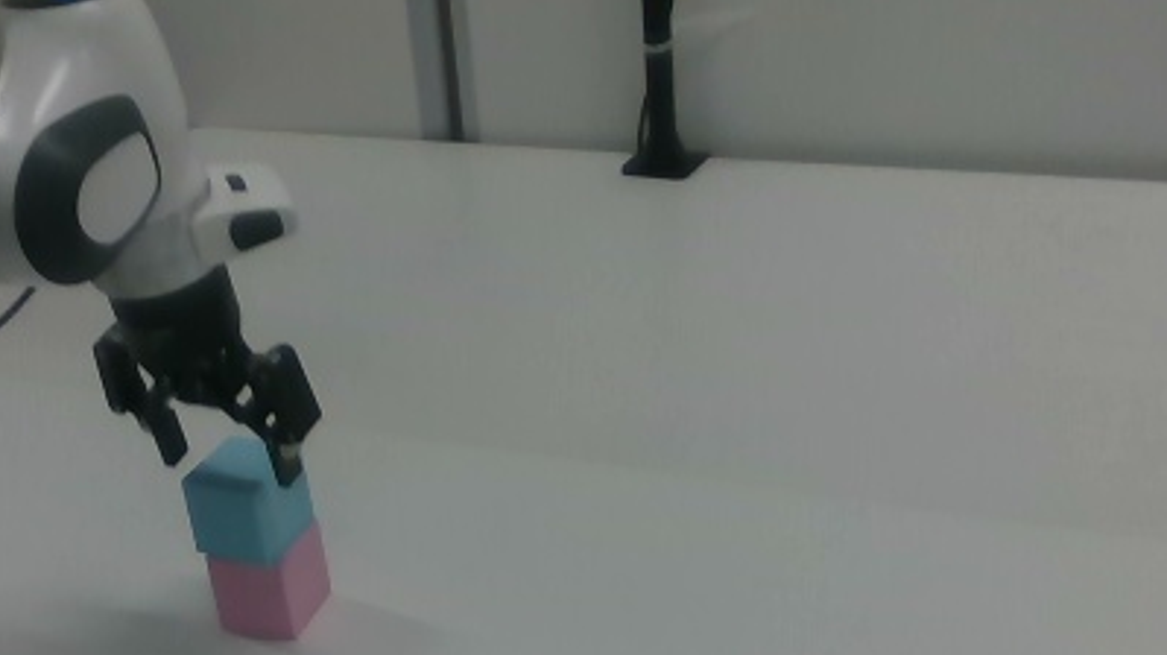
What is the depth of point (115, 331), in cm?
114.5
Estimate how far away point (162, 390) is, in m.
1.129
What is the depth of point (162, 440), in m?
1.180
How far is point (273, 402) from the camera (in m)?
1.095
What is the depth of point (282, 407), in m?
1.095
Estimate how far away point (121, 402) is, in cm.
116.8
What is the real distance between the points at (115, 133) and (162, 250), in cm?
10.5
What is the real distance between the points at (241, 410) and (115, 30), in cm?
25.9
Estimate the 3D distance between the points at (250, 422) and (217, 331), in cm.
6.8
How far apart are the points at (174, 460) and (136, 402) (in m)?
0.050
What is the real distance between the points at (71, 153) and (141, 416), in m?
0.286
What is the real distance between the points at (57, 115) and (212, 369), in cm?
22.8
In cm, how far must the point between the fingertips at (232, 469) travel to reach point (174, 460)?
4.4
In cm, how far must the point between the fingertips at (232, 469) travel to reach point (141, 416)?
6.9
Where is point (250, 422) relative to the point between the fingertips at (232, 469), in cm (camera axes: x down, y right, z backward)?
-2.7, 1.7, 6.4
